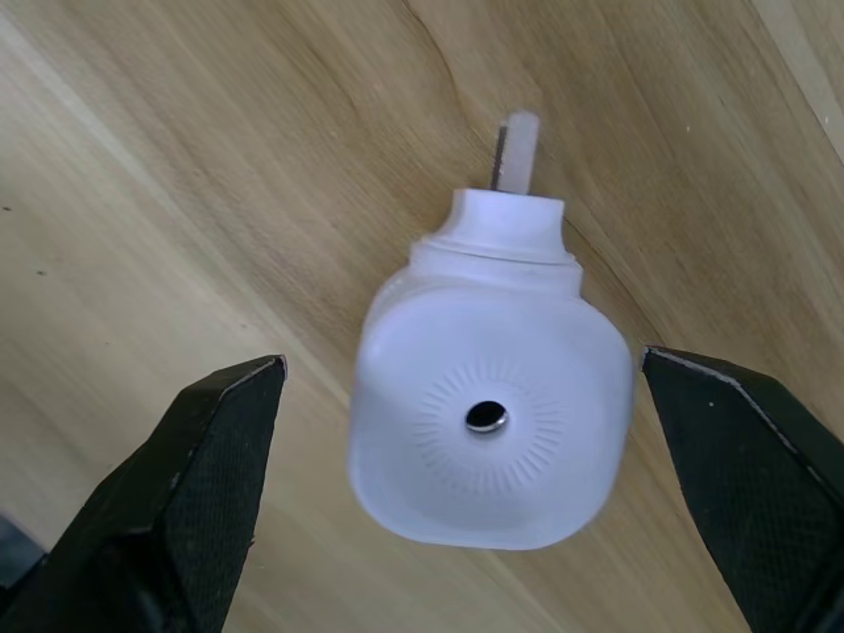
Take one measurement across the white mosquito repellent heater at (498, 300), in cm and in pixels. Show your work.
Actual span: about 8.8 cm
Opposite edges: (481, 546), (512, 116)
Span in the image = sqrt((512 - 481)^2 + (546 - 116)^2) = 431 px
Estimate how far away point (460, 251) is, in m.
0.09
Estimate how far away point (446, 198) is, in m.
0.12
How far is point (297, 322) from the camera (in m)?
0.12
